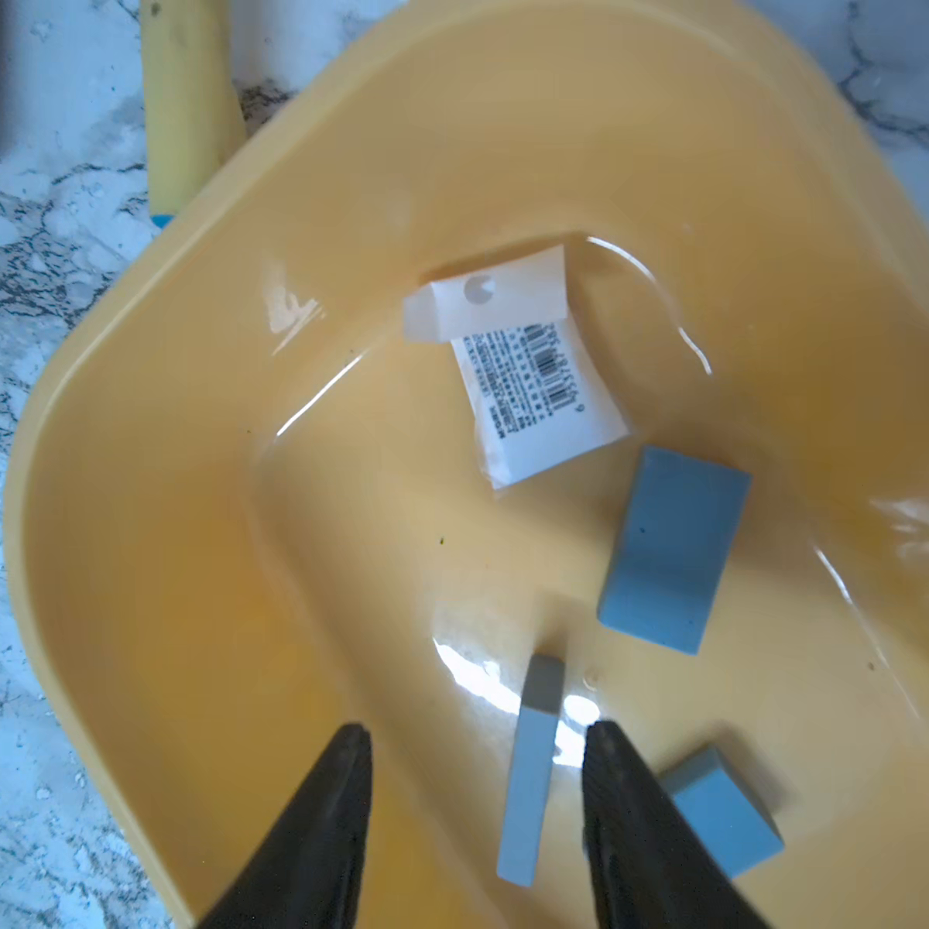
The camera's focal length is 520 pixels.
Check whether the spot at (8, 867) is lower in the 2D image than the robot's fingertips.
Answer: yes
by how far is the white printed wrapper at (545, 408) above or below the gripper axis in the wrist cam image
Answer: up 4 cm
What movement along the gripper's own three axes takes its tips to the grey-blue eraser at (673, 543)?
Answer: right 5 cm, up 2 cm, forward 4 cm
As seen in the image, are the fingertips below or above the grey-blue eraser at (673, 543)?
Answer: below
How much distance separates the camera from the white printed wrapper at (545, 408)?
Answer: 13 cm
